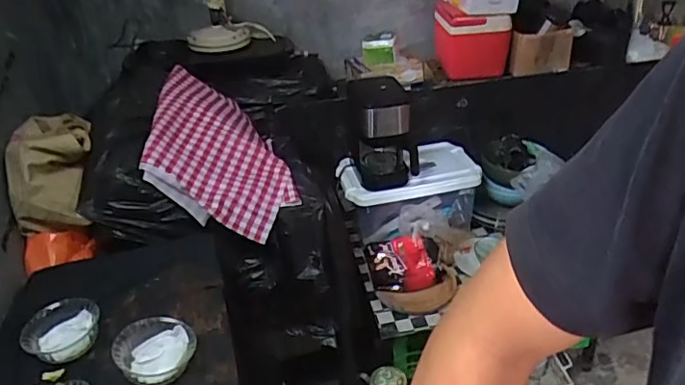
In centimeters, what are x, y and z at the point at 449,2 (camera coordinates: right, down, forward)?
(35.1, -62.2, 175.1)

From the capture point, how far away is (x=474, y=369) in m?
0.346

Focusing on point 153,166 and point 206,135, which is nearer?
point 153,166

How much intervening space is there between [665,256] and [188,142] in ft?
3.236

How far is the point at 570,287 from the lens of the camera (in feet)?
0.950

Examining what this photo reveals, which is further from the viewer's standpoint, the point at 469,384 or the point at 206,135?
the point at 206,135

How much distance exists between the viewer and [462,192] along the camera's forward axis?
1565mm

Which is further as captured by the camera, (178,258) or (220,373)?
(178,258)

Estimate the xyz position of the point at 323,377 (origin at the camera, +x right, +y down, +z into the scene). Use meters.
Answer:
(-0.053, 0.526, 1.518)

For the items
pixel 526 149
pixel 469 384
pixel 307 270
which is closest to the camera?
pixel 469 384

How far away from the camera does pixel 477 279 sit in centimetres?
36.4

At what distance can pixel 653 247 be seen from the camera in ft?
0.855

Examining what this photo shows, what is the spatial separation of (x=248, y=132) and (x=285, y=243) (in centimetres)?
31.0

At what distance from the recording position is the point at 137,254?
3.409ft

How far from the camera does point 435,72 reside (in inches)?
72.01

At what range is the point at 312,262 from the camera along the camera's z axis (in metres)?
1.189

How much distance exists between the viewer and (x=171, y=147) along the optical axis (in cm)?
107.3

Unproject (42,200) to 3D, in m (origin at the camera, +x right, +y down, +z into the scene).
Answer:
(-0.584, 0.016, 1.042)

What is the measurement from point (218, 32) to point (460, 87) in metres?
0.748

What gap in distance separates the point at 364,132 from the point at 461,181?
31.5 cm

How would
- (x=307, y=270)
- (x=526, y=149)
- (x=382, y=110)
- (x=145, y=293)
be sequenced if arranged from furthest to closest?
1. (x=526, y=149)
2. (x=382, y=110)
3. (x=307, y=270)
4. (x=145, y=293)

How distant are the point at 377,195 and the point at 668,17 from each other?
1.250m

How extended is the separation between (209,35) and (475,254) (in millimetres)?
983
